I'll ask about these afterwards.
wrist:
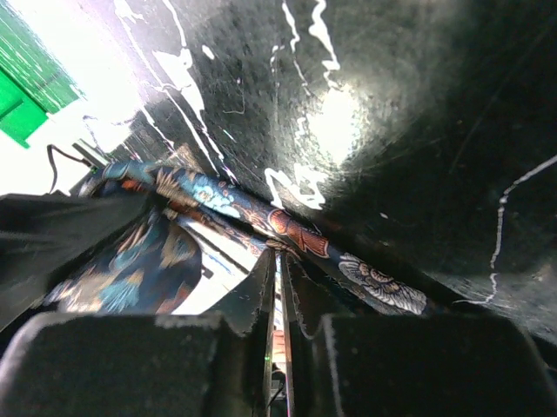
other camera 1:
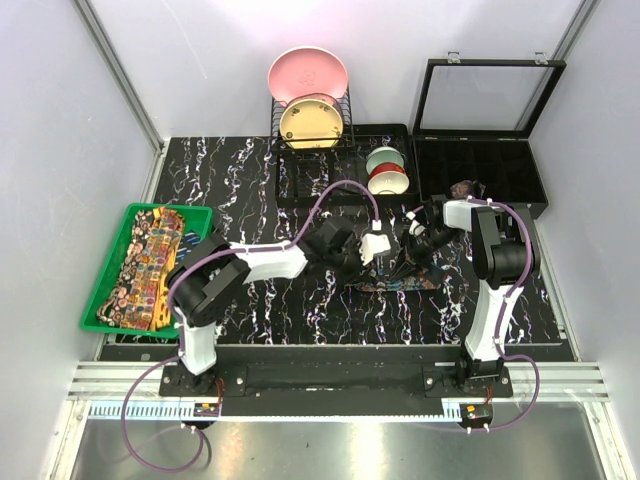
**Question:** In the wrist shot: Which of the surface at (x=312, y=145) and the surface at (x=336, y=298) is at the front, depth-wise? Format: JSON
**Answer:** {"value": "surface at (x=312, y=145)"}

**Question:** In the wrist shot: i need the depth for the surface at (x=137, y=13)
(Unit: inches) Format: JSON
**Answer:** {"value_in": 3.0}

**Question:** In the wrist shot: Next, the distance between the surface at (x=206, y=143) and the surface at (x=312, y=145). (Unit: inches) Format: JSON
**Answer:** {"value_in": 2.2}

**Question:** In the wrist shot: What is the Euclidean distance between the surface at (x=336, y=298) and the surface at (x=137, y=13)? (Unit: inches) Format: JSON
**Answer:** {"value_in": 3.4}

